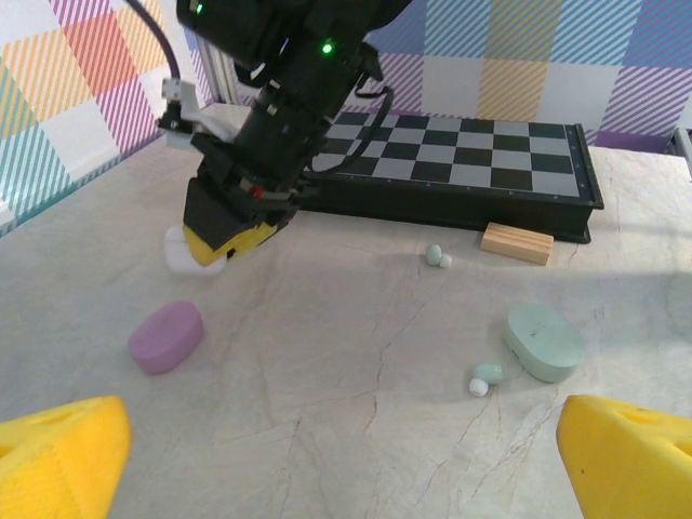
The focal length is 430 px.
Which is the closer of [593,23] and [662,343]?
[662,343]

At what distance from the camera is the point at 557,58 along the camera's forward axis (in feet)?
1.89

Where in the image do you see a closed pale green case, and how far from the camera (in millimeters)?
[543,341], 293 millimeters

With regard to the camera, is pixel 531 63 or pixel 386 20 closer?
pixel 386 20

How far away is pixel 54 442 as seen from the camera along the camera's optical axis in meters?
0.07

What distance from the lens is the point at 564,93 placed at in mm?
596

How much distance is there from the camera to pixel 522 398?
289mm

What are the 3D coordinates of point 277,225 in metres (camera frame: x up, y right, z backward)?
(0.029, -0.052, -0.353)

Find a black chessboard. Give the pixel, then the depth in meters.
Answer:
(465,162), 0.453 meters

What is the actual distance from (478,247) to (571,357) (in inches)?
5.96

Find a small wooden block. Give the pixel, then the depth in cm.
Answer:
(517, 242), 38.9 cm

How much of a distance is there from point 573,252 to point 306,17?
312mm

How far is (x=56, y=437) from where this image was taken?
0.07 meters

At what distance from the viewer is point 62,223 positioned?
0.49 meters

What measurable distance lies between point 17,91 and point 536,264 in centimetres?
60.8

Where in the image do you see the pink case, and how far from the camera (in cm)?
(165,336), 31.9 cm

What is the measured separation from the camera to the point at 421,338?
0.33m

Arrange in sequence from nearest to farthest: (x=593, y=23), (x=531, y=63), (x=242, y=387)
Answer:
1. (x=242, y=387)
2. (x=593, y=23)
3. (x=531, y=63)

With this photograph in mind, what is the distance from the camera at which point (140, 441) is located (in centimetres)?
28.4

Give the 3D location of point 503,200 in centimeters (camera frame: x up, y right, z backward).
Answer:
(5.7, 15.5, -40.3)

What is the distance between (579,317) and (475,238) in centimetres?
12.1
